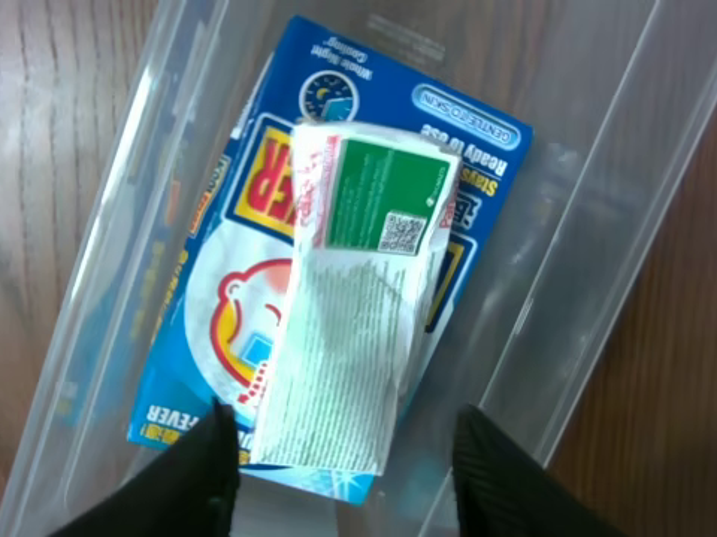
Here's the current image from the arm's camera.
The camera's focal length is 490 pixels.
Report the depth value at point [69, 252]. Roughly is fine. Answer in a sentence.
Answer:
Point [69, 252] lies at roughly 20 cm from the camera.
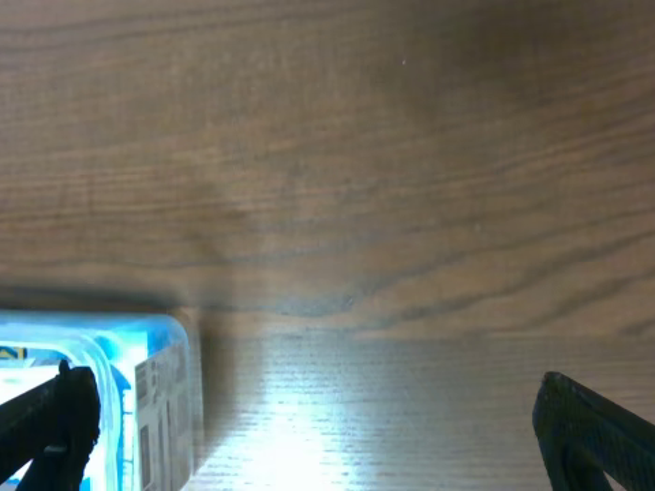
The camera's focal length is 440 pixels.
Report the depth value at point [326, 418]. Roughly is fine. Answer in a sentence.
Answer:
Point [326, 418] lies at roughly 27 cm from the camera.
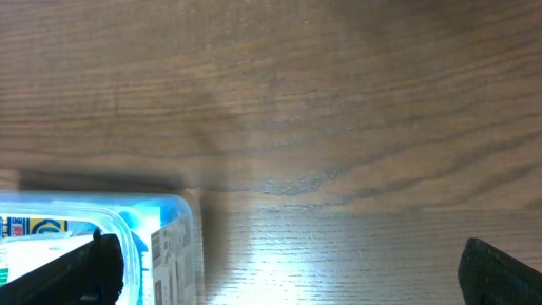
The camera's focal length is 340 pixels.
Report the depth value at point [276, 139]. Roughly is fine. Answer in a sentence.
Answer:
Point [276, 139] lies at roughly 27 cm from the camera.
